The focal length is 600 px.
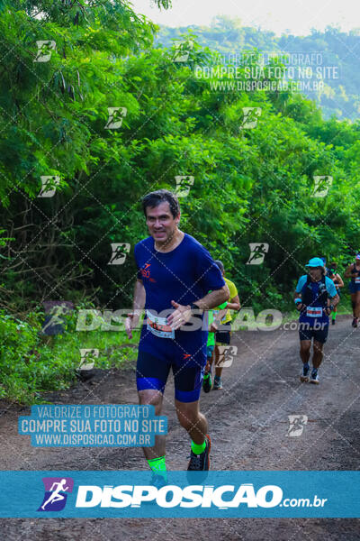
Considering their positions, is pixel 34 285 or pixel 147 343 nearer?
pixel 147 343

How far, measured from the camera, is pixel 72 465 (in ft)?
18.1

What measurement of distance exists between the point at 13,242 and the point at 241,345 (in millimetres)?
6161

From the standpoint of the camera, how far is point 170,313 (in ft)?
15.1

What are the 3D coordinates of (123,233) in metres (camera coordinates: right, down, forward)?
(-1.34, -0.89, 14.34)

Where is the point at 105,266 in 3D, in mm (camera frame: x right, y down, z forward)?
(-1902, -104, 15430)

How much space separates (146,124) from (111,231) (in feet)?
9.81

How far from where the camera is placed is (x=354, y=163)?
39.3m

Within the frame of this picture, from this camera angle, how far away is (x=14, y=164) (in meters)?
8.67

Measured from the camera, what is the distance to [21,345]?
9.16m

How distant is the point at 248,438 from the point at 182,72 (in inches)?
479

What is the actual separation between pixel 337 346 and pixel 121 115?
717cm

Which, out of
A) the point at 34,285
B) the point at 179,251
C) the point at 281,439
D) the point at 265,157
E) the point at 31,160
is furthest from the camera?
the point at 265,157

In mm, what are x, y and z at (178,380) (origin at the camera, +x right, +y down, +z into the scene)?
(-11, 871, 4758)

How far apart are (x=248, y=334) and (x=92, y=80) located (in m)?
10.4

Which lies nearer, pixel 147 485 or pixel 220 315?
pixel 147 485

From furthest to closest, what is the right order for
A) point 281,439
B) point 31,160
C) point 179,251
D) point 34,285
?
point 34,285, point 31,160, point 281,439, point 179,251

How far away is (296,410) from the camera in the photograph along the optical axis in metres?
8.05

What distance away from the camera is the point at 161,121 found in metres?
15.5

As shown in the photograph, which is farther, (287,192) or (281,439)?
(287,192)

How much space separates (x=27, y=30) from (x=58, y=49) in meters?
0.47

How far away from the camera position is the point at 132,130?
15273mm

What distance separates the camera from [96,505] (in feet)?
14.8
